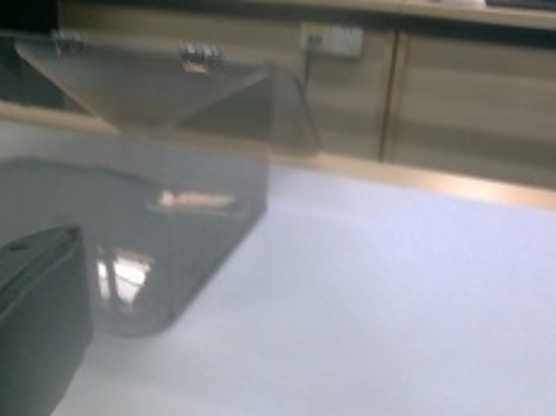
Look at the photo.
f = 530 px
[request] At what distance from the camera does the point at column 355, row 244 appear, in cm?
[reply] About 32.4 cm from the camera.
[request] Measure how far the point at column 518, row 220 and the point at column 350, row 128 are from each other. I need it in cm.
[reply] 121.1 cm or so.
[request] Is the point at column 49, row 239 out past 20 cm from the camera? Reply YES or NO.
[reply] NO
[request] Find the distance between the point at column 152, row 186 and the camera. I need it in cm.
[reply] About 21.1 cm from the camera.
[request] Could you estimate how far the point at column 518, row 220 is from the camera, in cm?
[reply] 36.2 cm or so.
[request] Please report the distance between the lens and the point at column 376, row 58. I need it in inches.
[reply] Its depth is about 56.7 in.
